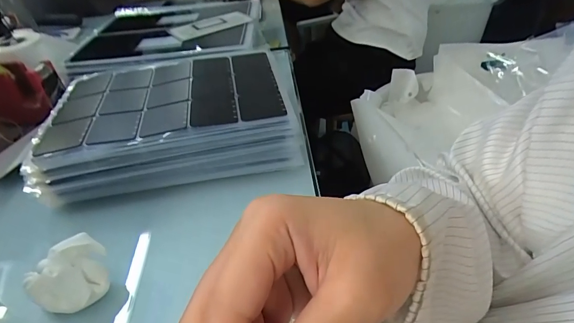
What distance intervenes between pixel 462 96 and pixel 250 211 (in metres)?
1.038

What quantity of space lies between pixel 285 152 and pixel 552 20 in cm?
152.0

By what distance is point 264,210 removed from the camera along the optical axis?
14.5 centimetres

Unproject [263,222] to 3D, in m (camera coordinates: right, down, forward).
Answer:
(-0.009, 0.023, 0.142)

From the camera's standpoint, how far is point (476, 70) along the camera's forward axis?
1020mm

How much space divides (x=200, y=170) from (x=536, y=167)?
0.971ft

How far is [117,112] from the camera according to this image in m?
0.420

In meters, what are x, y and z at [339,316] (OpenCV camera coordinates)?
(0.018, 0.053, 0.126)

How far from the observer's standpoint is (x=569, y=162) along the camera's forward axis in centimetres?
22.8

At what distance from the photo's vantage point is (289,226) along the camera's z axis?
14.3cm

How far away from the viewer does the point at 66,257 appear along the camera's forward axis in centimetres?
29.2

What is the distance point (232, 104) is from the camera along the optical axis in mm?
418

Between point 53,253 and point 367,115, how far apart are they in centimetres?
68.3

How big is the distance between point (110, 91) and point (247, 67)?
17.6cm

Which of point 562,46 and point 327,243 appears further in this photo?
point 562,46

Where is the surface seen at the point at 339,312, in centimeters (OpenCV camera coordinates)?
(1.8, 5.2, 12.7)

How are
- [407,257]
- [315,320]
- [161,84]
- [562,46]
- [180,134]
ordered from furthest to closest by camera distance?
[562,46]
[161,84]
[180,134]
[407,257]
[315,320]

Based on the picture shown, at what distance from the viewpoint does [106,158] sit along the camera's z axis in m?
0.376

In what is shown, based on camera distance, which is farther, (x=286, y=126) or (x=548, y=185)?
(x=286, y=126)

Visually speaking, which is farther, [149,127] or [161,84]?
[161,84]

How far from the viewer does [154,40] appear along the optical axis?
0.663m

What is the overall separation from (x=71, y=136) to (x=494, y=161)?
410 mm

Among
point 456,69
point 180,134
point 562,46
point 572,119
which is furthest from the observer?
point 456,69
